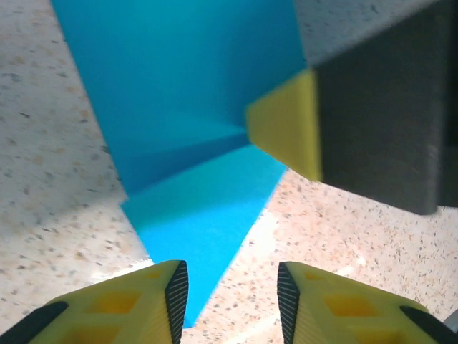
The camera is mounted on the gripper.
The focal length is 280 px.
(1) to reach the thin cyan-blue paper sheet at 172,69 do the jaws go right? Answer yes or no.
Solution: no
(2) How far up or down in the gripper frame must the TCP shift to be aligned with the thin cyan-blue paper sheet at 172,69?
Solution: 55 millimeters up
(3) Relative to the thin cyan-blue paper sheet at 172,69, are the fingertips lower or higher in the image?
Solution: lower
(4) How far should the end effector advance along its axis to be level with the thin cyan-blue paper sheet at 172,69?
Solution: 76 millimeters
